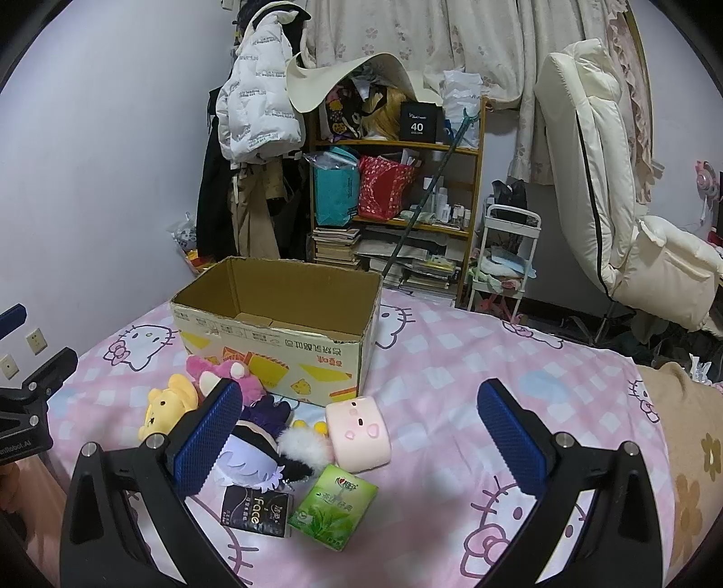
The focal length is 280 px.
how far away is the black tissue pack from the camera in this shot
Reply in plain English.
The image puts the black tissue pack at a depth of 0.187 metres.

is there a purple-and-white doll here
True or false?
true

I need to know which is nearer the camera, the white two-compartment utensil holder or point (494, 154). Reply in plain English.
This photo doesn't show any white two-compartment utensil holder.

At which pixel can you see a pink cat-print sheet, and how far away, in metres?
(452, 362), 0.387 metres

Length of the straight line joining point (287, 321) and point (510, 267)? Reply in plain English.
Straight-line distance, point (287, 321) to point (510, 267): 0.823 metres.

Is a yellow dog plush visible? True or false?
true

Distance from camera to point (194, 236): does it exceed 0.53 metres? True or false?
true

